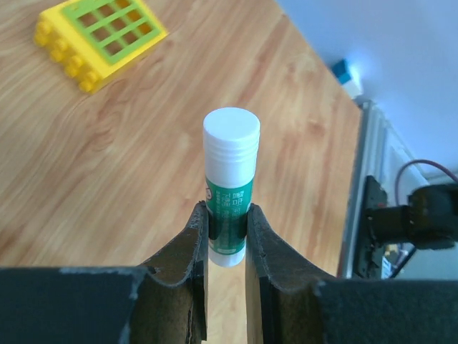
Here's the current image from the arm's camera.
> i wonder if the green glue stick at x=232, y=125 is wider than 3 cm
Return JSON.
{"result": false}
> Depth comparison between the small translucent white cap at x=230, y=261 and the green glue stick at x=232, y=125: which is farther? Return JSON.
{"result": "small translucent white cap"}
